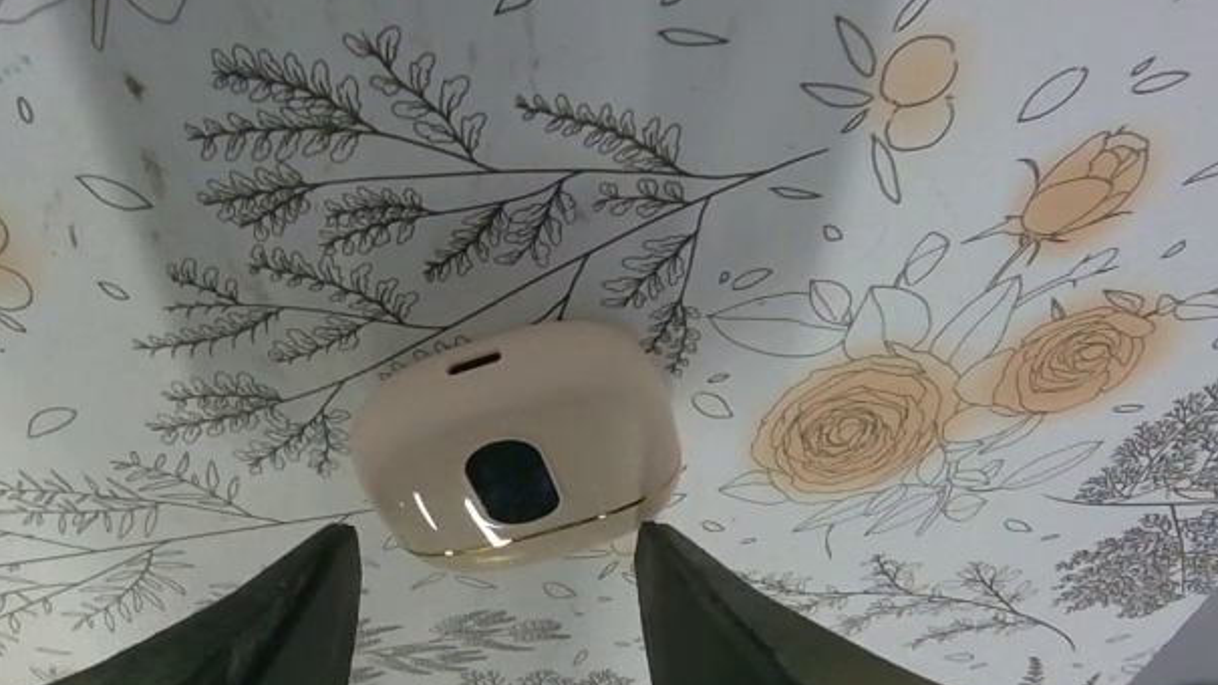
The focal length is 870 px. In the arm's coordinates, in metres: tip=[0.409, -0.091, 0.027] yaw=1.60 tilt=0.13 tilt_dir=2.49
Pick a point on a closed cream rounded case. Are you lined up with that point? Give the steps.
Closed cream rounded case: at (516, 446)
Going straight down, the gripper lands at: (496, 535)
Offset right in the picture ≈ 0.004 m
Offset up in the picture ≈ 0.022 m
Picture right, in the arm's axes = (cos(yaw), sin(yaw)) = (cos(1.60), sin(1.60)) = (-0.029, 1.000)
Picture up, in the arm's axes = (-sin(yaw), cos(yaw)) = (-1.000, -0.029)
Move = offset right · picture right + offset up · picture up = 0.004 · (-0.029, 1.000) + 0.022 · (-1.000, -0.029) = (-0.022, 0.003) m
Target = tip + move = (0.409, -0.091) + (-0.022, 0.003) = (0.387, -0.088) m
Length of the move = √((-0.022)² + 0.003²) = 0.022 m
Lined up (within 0.02 m)? 0.022 ≥ 0.02, so no
